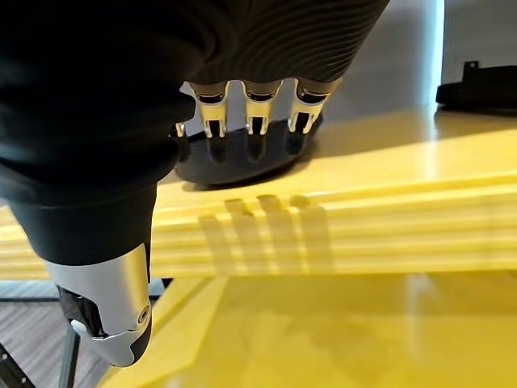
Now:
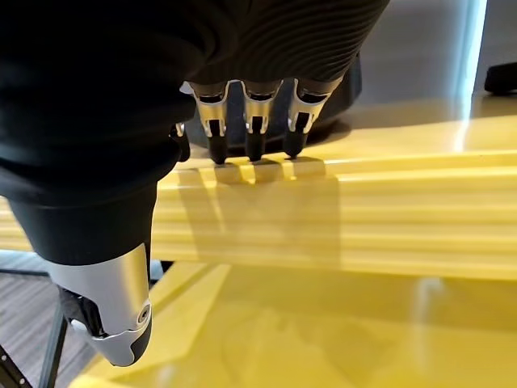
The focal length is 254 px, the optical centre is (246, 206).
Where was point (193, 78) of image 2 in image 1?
on the gripper
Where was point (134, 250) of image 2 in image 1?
on the gripper
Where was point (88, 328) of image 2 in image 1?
on the gripper
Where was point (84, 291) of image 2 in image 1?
on the gripper
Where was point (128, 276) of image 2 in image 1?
on the gripper
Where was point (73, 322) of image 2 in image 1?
on the gripper
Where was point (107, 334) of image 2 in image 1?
on the gripper
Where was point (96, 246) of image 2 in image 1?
on the gripper
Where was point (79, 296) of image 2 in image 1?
on the gripper
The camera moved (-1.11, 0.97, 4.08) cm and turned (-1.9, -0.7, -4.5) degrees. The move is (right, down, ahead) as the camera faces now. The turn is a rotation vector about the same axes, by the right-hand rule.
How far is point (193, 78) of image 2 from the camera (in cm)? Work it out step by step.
Match in image 1: it moves with the camera, so can't triangulate
Estimated depth ≈ 9.5 cm
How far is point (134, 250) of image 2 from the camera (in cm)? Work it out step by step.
Match in image 1: it moves with the camera, so can't triangulate
Estimated depth ≈ 6.8 cm
